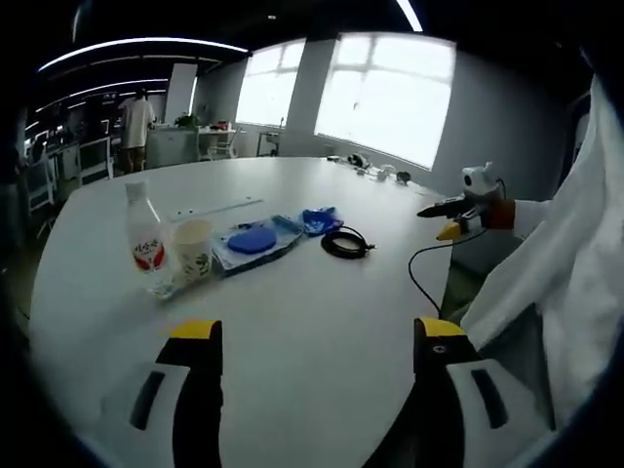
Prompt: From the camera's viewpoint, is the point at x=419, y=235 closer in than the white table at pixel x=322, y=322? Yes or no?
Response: No.

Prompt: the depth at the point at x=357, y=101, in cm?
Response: 231.0

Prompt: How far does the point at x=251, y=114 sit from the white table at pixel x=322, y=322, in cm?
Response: 440.7

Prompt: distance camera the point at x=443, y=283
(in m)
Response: 0.422

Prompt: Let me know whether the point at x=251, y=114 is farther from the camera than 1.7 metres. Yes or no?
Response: Yes.

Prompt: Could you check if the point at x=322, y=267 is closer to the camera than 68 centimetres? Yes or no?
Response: Yes.

